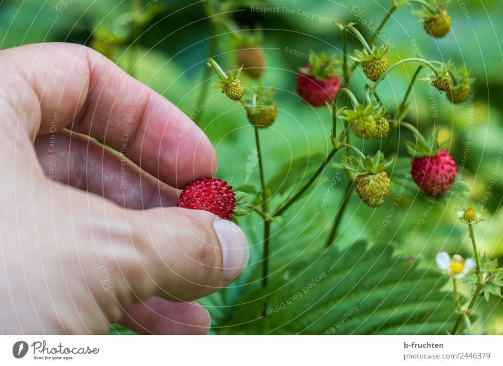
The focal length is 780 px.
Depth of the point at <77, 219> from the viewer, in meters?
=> Approximately 0.200 m.
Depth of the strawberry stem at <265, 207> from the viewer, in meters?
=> Approximately 0.227 m.
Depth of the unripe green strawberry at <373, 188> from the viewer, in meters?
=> Approximately 0.204 m.
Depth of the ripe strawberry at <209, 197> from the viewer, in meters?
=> Approximately 0.217 m.
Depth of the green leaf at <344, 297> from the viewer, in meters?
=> Approximately 0.243 m.
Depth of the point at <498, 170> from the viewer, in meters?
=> Approximately 0.315 m.
